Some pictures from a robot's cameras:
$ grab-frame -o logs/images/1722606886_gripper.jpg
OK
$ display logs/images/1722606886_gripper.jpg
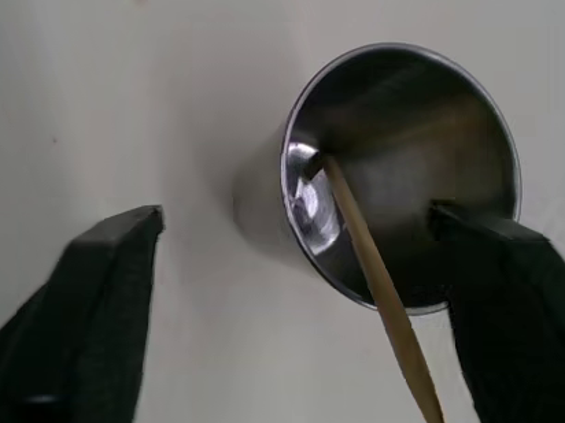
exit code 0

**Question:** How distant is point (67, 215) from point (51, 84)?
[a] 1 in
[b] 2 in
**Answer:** [b] 2 in

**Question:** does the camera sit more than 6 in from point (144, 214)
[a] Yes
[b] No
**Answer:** [b] No

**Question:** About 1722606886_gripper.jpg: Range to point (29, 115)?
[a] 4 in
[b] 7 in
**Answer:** [b] 7 in

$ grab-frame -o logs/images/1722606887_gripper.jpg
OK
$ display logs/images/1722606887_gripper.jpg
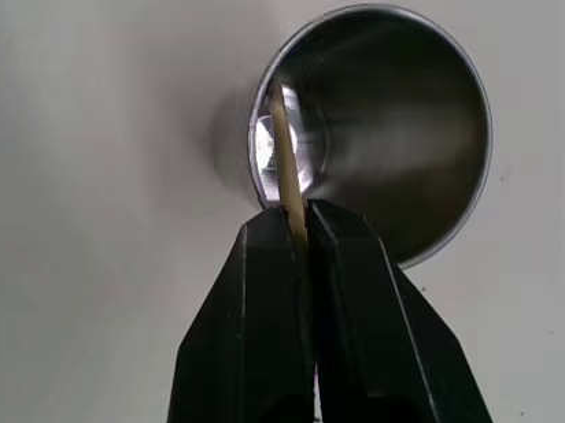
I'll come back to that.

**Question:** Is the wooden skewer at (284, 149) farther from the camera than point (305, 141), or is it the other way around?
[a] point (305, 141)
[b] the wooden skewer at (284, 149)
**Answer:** [a] point (305, 141)

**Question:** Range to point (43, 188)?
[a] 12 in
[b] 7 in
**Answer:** [b] 7 in

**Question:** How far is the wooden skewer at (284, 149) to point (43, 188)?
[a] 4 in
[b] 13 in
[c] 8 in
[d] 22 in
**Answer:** [a] 4 in

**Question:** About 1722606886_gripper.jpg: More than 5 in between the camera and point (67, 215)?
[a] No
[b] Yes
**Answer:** [b] Yes

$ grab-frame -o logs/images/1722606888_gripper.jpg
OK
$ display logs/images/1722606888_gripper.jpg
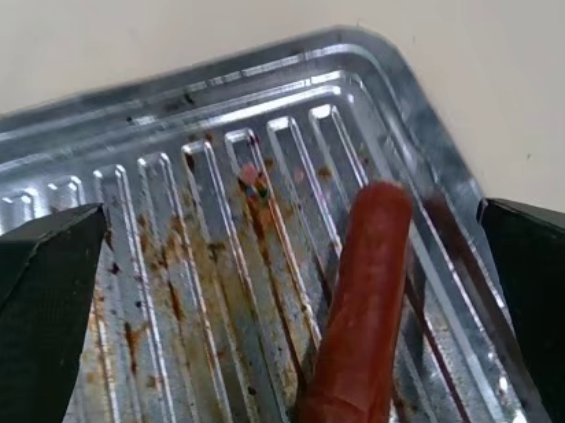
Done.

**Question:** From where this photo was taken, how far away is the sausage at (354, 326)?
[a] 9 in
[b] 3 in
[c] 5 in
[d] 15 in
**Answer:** [c] 5 in

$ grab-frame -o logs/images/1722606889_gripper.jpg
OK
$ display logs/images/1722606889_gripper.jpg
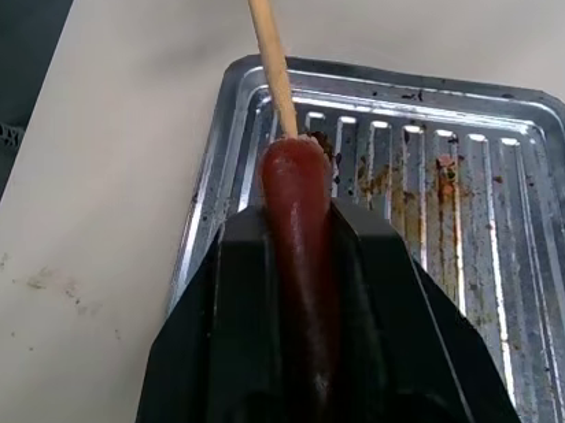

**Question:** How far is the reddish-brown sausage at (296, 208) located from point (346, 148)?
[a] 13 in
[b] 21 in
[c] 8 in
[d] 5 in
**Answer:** [d] 5 in

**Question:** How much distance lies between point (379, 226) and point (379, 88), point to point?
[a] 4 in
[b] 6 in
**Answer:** [b] 6 in

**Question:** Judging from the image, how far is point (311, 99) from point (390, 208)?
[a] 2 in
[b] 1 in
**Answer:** [a] 2 in

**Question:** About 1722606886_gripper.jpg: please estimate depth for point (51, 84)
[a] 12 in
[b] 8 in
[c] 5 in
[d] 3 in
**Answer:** [b] 8 in

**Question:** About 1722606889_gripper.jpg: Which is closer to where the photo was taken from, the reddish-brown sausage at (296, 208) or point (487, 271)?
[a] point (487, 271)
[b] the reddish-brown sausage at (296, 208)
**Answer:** [b] the reddish-brown sausage at (296, 208)

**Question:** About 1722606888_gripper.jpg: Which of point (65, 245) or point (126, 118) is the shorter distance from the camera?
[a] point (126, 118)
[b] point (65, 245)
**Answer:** [b] point (65, 245)

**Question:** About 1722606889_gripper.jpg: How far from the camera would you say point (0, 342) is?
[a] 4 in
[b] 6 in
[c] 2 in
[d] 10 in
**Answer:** [b] 6 in

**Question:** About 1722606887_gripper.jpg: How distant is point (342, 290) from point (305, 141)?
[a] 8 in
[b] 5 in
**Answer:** [b] 5 in

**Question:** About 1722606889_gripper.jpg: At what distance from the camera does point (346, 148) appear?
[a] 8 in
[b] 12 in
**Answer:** [a] 8 in

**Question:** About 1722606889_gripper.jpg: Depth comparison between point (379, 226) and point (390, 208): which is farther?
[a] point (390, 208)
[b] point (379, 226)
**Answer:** [a] point (390, 208)

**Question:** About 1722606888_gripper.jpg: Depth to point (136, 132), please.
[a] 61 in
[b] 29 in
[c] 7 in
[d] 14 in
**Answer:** [c] 7 in

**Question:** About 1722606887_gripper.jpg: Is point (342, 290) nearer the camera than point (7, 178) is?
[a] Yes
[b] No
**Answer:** [a] Yes

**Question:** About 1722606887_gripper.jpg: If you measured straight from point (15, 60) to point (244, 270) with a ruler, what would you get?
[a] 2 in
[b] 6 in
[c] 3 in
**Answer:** [b] 6 in

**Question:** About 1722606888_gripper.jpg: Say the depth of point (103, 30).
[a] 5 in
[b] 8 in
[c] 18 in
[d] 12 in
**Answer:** [b] 8 in

